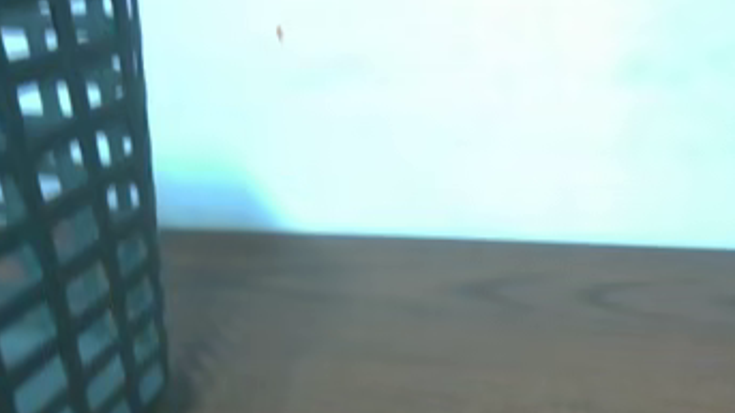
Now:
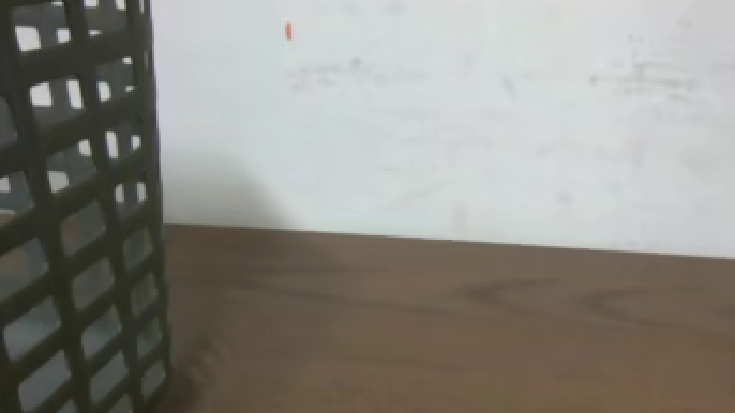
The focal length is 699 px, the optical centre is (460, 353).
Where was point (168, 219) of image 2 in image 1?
[163, 223]
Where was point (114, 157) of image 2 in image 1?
[106, 162]
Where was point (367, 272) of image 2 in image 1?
[364, 272]
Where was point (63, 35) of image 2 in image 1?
[51, 40]
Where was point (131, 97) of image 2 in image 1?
[121, 100]
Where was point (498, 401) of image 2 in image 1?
[498, 397]
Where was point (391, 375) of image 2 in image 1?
[390, 374]
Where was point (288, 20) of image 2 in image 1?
[279, 23]
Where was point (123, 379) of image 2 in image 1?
[120, 384]
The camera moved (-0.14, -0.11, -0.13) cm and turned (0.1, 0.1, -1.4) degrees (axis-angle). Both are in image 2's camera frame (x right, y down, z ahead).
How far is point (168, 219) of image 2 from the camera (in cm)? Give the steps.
In image 1: (163, 223)
Lens distortion: small
With the camera's turn undone = (163, 223) rotated by (-0.1, -0.1, 1.4) degrees = (165, 217)
Parallax in x = 165 - 168 = -3 px, too small to triangulate
Estimated depth ≈ 63.3 cm
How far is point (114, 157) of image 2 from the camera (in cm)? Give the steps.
In image 1: (106, 162)
Lens distortion: small
With the camera's turn undone = (106, 162) rotated by (-0.1, -0.1, 1.4) degrees = (109, 155)
Parallax in x = 109 - 114 = -5 px, too small to triangulate
Estimated depth ≈ 28.0 cm
